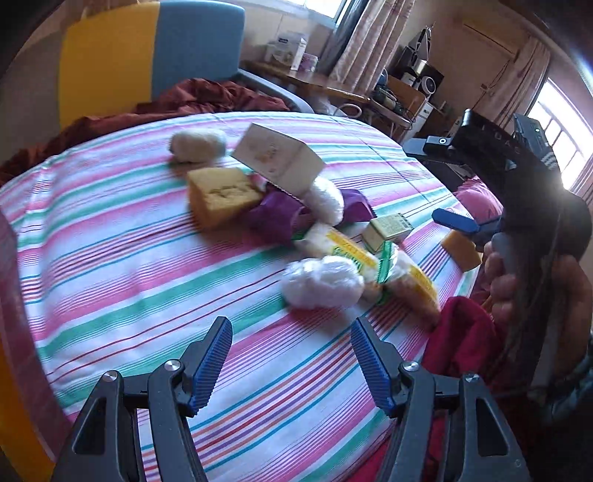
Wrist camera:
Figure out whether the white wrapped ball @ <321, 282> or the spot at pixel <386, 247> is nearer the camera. The white wrapped ball @ <321, 282>
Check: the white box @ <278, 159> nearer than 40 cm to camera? Yes
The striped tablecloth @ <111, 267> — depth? ~15.2 cm
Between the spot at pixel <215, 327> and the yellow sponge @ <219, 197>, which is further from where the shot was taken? The yellow sponge @ <219, 197>
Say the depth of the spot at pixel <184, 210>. ~21.4 cm
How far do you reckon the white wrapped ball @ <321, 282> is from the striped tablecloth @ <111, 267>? ~18.0 cm
